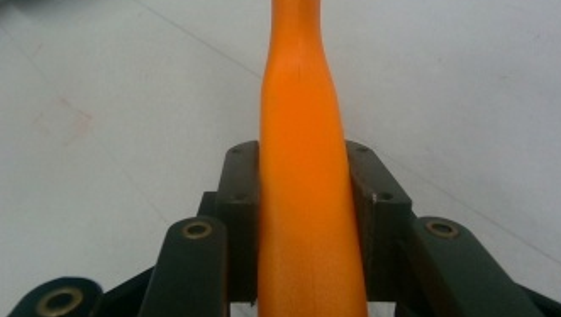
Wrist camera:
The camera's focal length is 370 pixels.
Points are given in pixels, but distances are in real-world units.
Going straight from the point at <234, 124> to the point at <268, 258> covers 13.0 cm.
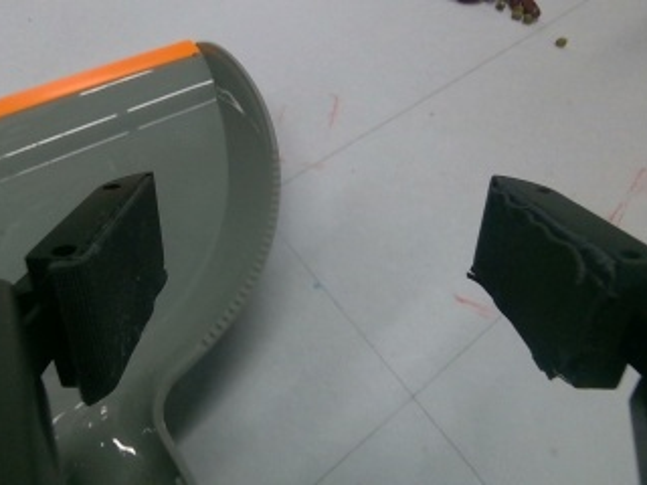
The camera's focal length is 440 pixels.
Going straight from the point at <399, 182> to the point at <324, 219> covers 3.6 cm.
